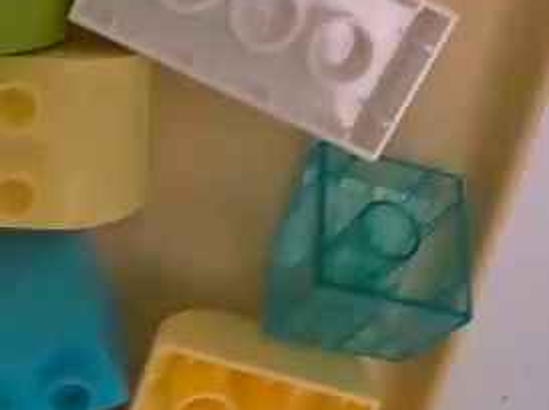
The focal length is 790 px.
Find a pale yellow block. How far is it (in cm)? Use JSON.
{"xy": [29, 139], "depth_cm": 13.7}
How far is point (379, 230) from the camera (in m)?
0.15
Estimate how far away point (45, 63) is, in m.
0.14
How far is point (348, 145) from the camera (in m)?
0.15
